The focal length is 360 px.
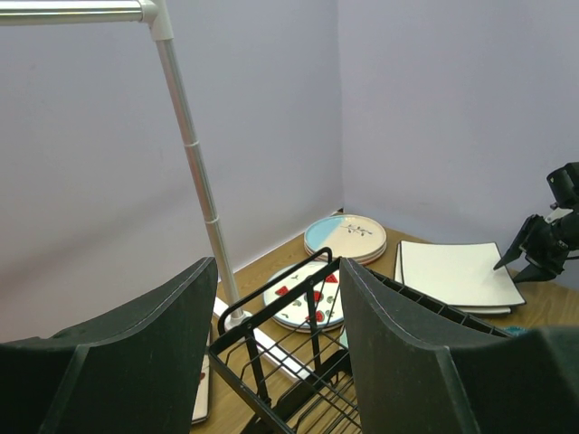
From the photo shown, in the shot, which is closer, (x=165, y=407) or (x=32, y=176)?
(x=165, y=407)

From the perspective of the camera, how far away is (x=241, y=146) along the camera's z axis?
31.31 inches

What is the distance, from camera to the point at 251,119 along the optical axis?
795mm

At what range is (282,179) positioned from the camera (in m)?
0.918

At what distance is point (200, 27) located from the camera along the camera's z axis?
653 millimetres

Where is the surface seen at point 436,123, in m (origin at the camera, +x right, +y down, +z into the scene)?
(0.341, -0.231, 0.830)

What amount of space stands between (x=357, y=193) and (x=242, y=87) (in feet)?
1.619

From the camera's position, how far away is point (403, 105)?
0.868 m

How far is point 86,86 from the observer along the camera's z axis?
21.81 inches

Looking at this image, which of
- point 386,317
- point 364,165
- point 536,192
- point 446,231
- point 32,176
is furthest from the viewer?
point 364,165

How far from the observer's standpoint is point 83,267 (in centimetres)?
63.0

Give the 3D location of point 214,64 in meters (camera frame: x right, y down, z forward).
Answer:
(-0.152, -0.309, 0.695)

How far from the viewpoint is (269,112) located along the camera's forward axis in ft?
2.704

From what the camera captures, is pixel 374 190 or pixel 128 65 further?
pixel 374 190

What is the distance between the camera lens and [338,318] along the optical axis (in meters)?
0.672

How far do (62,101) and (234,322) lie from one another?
464 mm

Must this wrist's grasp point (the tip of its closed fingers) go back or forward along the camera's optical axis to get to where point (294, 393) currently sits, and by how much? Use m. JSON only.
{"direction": "forward", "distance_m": 0.345}

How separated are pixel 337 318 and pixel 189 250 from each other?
35.1 cm

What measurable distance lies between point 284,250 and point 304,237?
7.8 cm

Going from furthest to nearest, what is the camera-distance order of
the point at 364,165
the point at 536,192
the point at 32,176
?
the point at 364,165 → the point at 536,192 → the point at 32,176

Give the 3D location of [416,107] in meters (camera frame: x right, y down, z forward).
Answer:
(0.299, -0.274, 0.846)

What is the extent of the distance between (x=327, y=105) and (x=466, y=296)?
585 mm

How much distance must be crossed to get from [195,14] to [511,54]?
1.976 ft

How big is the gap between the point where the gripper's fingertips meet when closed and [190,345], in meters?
0.050

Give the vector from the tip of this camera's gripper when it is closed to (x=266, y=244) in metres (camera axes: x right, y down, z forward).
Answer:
(-0.061, 0.043, 0.791)

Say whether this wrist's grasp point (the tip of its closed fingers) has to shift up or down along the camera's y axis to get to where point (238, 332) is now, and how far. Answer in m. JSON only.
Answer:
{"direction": "down", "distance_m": 0.093}

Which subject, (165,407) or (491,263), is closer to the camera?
(165,407)
